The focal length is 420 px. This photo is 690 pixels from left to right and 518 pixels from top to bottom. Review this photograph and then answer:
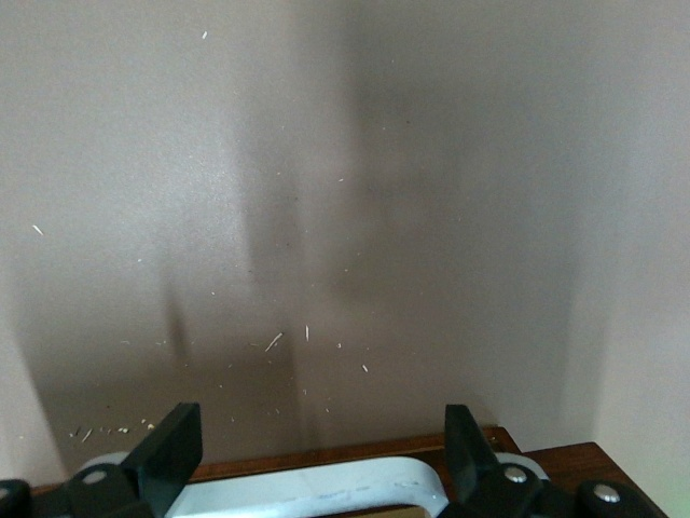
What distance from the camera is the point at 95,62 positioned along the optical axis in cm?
21.1

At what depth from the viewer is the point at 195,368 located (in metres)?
0.266

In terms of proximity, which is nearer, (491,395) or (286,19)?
(286,19)

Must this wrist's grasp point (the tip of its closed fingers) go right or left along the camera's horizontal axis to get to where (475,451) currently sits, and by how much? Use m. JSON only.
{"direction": "right", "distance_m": 0.047}

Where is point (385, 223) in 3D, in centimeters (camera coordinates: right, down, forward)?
(2.2, -2.4, 25.1)

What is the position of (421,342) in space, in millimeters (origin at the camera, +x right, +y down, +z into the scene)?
(48, 52, 277)

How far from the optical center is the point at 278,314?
26.1 cm

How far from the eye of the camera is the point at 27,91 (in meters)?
0.212

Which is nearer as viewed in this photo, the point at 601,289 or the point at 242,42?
the point at 242,42

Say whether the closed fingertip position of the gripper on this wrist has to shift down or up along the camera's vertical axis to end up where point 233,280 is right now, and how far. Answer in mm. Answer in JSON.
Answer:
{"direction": "up", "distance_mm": 52}

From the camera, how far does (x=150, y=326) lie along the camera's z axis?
25.5cm

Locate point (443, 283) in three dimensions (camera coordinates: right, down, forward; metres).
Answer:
(0.061, 0.012, 0.266)

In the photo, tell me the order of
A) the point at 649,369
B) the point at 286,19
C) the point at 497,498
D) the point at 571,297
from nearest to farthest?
the point at 497,498
the point at 286,19
the point at 571,297
the point at 649,369

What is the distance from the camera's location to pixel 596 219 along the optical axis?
26.4 centimetres

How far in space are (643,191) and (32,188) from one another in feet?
1.183

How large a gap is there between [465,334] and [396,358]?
1.93 inches

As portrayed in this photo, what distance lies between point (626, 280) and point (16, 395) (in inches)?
15.87

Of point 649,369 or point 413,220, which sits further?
point 649,369

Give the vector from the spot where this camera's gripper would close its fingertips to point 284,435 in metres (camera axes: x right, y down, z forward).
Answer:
(-0.034, 0.056, 0.123)

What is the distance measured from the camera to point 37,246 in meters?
0.235

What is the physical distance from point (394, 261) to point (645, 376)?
212 mm

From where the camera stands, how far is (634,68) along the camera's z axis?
9.44 inches

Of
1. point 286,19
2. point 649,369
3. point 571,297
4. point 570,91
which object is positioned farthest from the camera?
point 649,369

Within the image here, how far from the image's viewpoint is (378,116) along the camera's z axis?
0.233 metres

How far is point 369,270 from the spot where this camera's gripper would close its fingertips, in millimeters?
113

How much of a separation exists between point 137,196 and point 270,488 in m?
0.169

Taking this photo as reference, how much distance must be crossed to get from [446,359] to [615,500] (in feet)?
0.626
